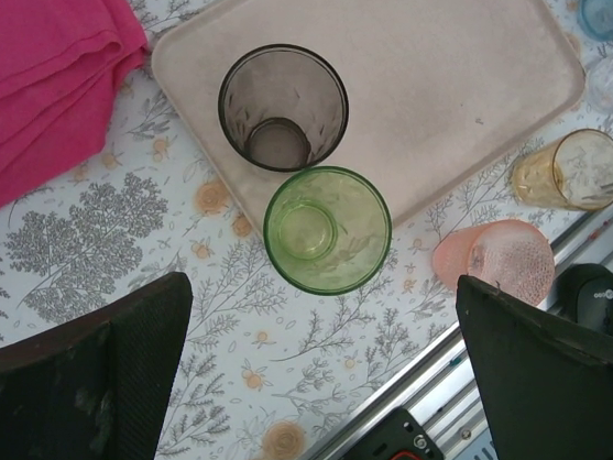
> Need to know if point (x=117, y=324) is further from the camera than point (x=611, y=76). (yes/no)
No
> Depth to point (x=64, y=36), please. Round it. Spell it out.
Thirty-six centimetres
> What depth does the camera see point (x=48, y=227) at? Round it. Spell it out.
Thirty-nine centimetres
